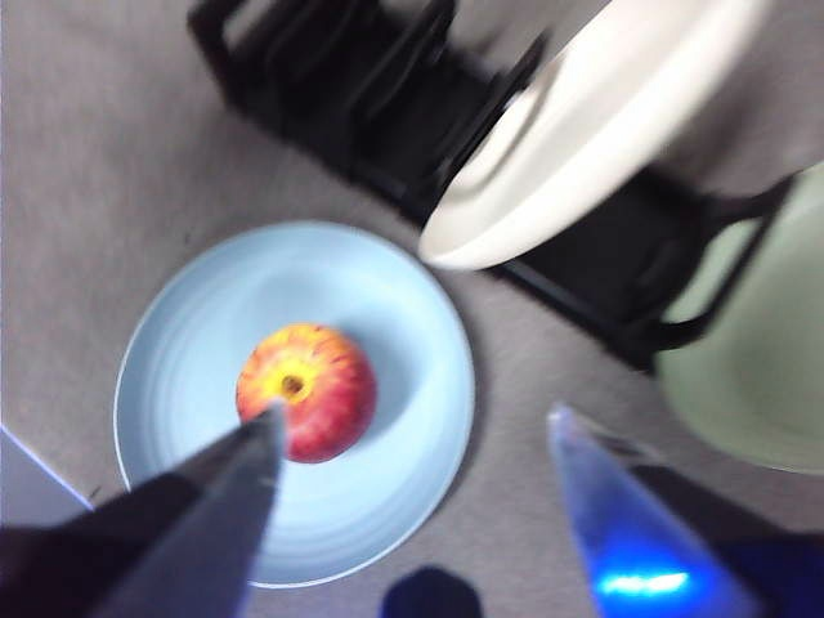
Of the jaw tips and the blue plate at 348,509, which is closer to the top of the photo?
The jaw tips are nearer the top of the photo than the blue plate at 348,509.
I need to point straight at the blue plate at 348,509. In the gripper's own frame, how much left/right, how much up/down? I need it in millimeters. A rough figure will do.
Move 40 millimeters left and 149 millimeters down.
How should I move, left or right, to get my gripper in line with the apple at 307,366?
Left!
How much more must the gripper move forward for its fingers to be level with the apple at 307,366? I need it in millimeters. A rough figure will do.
About 136 millimeters.
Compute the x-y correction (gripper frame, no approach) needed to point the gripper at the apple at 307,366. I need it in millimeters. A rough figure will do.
Move the gripper 55 millimeters left and 56 millimeters down.
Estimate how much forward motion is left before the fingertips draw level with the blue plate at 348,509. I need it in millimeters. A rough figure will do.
Something like 145 millimeters.
